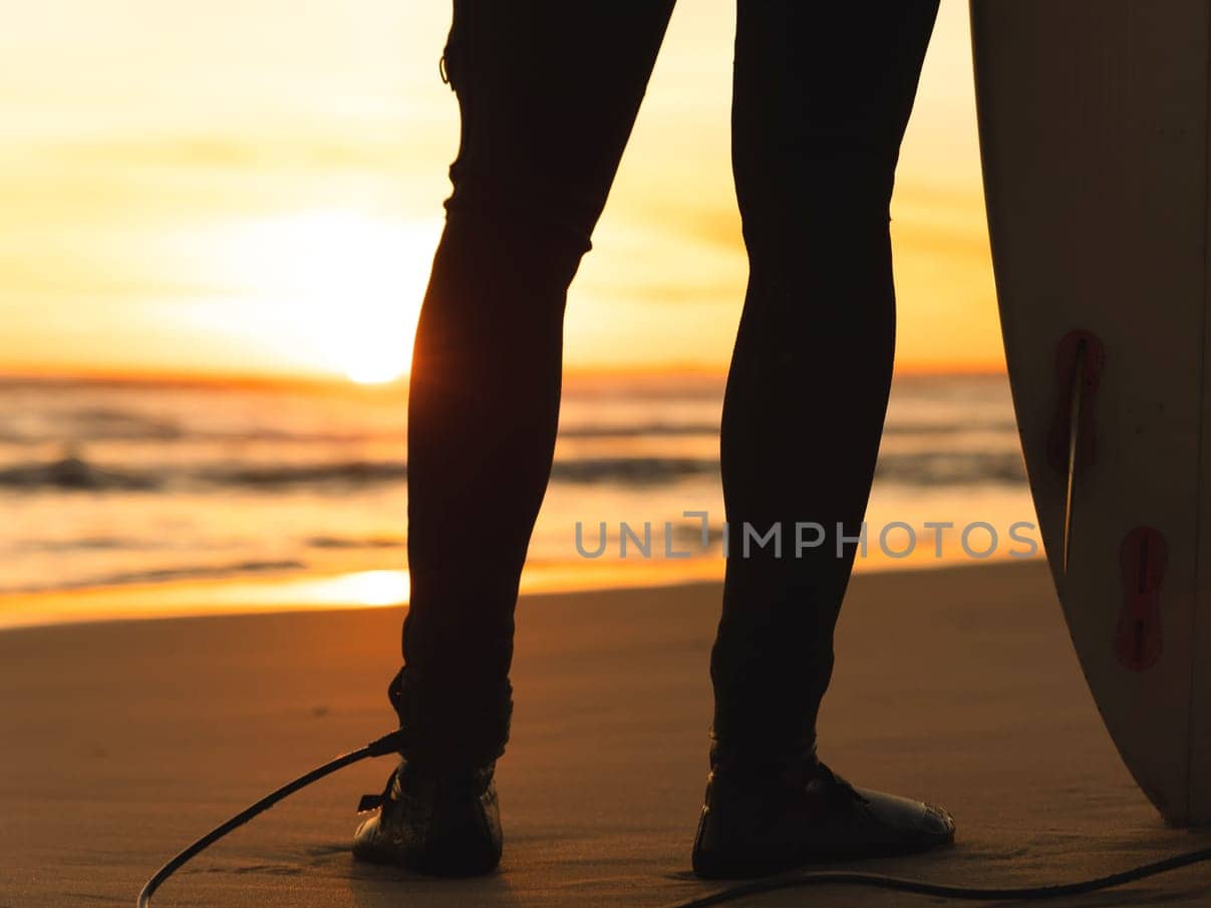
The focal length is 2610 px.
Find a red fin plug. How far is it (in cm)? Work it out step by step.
Location: (1140, 599)
Edge pixels: (1137, 671), (1145, 527)
Size in pixels = √((1145 - 1137)² + (671 - 527)²) = 144 px
Physical size ≈ 14.7 cm
Depth = focal length × physical size / size in pixels = 2610 × 14.7 / 144 = 266.4 cm
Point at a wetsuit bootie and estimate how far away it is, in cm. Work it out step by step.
Location: (805, 821)
Edge pixels: (702, 821), (952, 821)
Size in pixels = 952 - 702 = 250 px
Physical size ≈ 23.5 cm
Depth = focal length × physical size / size in pixels = 2610 × 23.5 / 250 = 245.3 cm
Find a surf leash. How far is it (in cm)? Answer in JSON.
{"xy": [751, 887], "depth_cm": 234.3}
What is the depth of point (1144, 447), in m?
2.64
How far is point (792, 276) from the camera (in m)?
2.41
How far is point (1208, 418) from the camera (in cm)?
263.4
